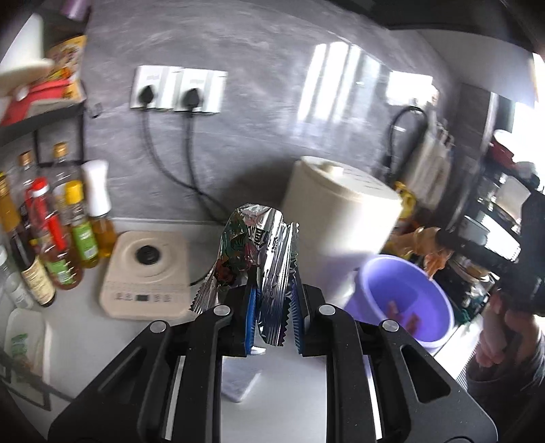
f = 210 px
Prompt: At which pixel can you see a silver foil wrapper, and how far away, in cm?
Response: x=252, y=249, 12.6cm

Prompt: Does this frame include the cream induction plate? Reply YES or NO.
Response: YES

